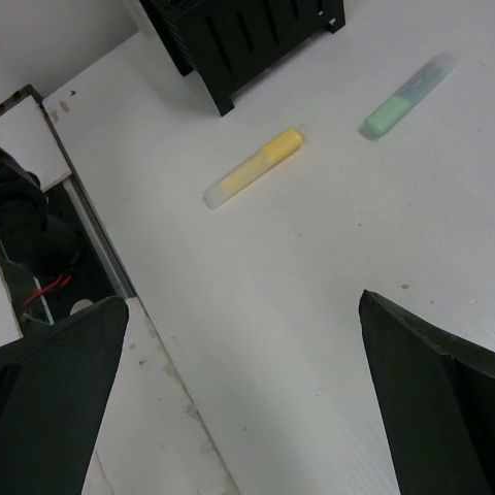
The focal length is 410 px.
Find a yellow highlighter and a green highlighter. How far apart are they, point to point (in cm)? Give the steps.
Yellow highlighter: pixel (290, 139), depth ≈ 42.0 cm
Green highlighter: pixel (409, 95), depth ≈ 40.5 cm
Difference in the image plane ≈ 12.5 cm
Depth difference = 42.0 − 40.5 = 1.5 cm
Total distance = √(difference in the image plane² + depth difference²) = √(12.5² + 1.5²) = 12.6 cm
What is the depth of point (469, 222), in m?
0.350
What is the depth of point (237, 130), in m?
0.466
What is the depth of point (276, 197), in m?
0.415
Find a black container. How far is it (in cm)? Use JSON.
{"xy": [230, 40], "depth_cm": 41.3}
